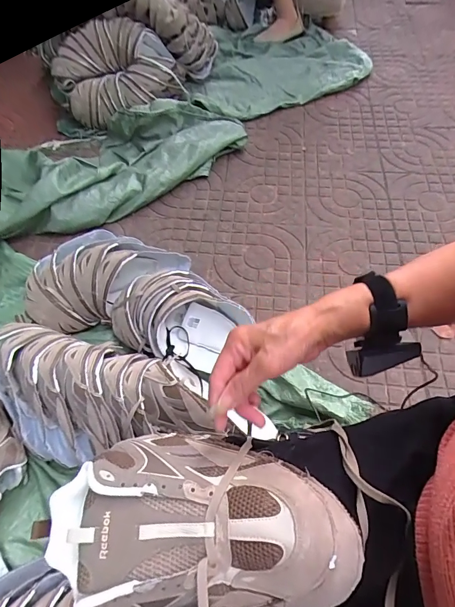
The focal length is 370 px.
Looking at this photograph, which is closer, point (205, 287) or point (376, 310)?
point (376, 310)

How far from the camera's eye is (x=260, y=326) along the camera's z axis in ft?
1.15

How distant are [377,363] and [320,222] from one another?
732 mm

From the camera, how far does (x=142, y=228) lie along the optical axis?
99.7cm

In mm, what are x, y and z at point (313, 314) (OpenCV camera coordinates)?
(82, 11, 347)

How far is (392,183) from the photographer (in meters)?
1.12

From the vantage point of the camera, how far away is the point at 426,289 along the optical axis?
33.6 cm

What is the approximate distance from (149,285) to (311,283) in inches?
16.31

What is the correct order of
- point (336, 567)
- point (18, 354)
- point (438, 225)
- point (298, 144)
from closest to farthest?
point (336, 567) < point (18, 354) < point (438, 225) < point (298, 144)

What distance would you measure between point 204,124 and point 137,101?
0.673ft

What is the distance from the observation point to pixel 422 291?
33.7 cm

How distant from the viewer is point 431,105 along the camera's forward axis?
4.311ft

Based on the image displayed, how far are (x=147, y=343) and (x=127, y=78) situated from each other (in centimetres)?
80.5

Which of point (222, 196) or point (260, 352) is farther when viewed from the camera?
point (222, 196)

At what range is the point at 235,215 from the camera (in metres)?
1.04

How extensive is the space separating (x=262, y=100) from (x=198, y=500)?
4.141 feet

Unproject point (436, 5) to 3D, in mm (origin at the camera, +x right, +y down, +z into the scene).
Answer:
(828, -1184, 1453)

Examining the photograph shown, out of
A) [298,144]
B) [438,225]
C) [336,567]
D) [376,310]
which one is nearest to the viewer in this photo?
[336,567]

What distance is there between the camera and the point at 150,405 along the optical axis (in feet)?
2.08

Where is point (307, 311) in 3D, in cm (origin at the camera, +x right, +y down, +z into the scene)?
(7.7, 0.8, 35.1)

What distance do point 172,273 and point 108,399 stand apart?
27.2cm

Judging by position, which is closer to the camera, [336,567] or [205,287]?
[336,567]

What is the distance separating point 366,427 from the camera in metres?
0.41
